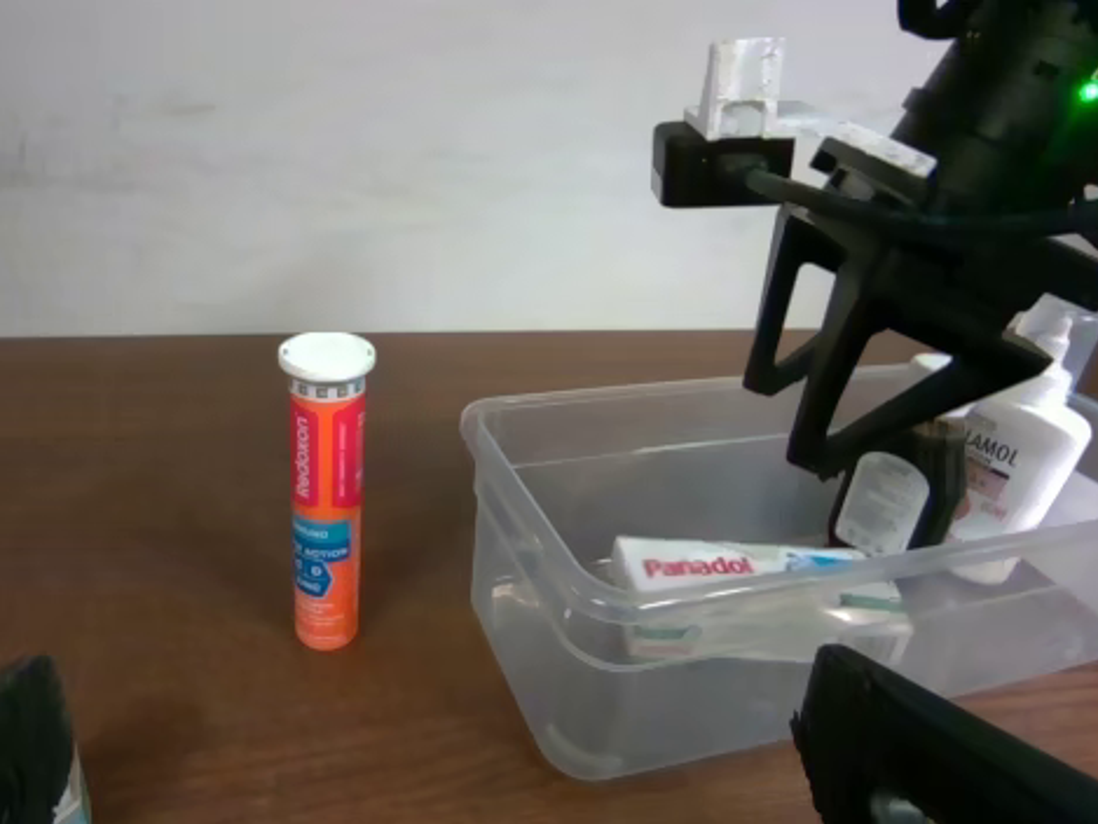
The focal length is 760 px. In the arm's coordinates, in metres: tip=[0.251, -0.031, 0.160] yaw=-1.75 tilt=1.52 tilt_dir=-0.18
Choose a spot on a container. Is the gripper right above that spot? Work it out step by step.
Container: pixel (635, 459)
Spot straight below the gripper: below the image
Offset right in the image ≈ 0.105 m
Offset up in the image ≈ 0.257 m
Image right, in the arm's axes = (cos(yaw), sin(yaw)) = (cos(-1.75), sin(-1.75)) = (-0.178, -0.984)
Image up, in the arm's axes = (-sin(yaw), cos(yaw)) = (0.984, -0.178)
Move = offset right × image right + offset up × image up = 0.105 × (-0.178, -0.984) + 0.257 × (0.984, -0.178) = (0.234, -0.149) m
Target = tip + move = (0.251, -0.031) + (0.234, -0.149) = (0.485, -0.180) m
Length of the move = √(0.234² + (-0.149)²) = 0.277 m
Lined up (within 0.02 m)? 0.277 ≥ 0.02, so no
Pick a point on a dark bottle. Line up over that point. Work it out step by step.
Dark bottle: pixel (900, 495)
Spot straight below the gripper: below the image
Offset right in the image ≈ 0.228 m
Offset up in the image ≈ 0.234 m
Image right, in the arm's axes = (cos(yaw), sin(yaw)) = (cos(-1.75), sin(-1.75)) = (-0.178, -0.984)
Image up, in the arm's axes = (-sin(yaw), cos(yaw)) = (0.984, -0.178)
Move = offset right × image right + offset up × image up = 0.228 × (-0.178, -0.984) + 0.234 × (0.984, -0.178) = (0.190, -0.266) m
Target = tip + move = (0.251, -0.031) + (0.190, -0.266) = (0.441, -0.297) m
Length of the move = √(0.190² + (-0.266)²) = 0.327 m
Lined up before moving (within 0.02 m)? 0.327 ≥ 0.02, so no
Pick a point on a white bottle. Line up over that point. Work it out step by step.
White bottle: pixel (1026, 429)
Spot straight below the gripper: below the image
Offset right in the image ≈ 0.285 m
Offset up in the image ≈ 0.248 m
Image right, in the arm's axes = (cos(yaw), sin(yaw)) = (cos(-1.75), sin(-1.75)) = (-0.178, -0.984)
Image up, in the arm's axes = (-sin(yaw), cos(yaw)) = (0.984, -0.178)
Move = offset right × image right + offset up × image up = 0.285 × (-0.178, -0.984) + 0.248 × (0.984, -0.178) = (0.193, -0.325) m
Target = tip + move = (0.251, -0.031) + (0.193, -0.325) = (0.444, -0.356) m
Length of the move = √(0.193² + (-0.325)²) = 0.378 m
Lined up before moving (within 0.02 m)? 0.378 ≥ 0.02, so no
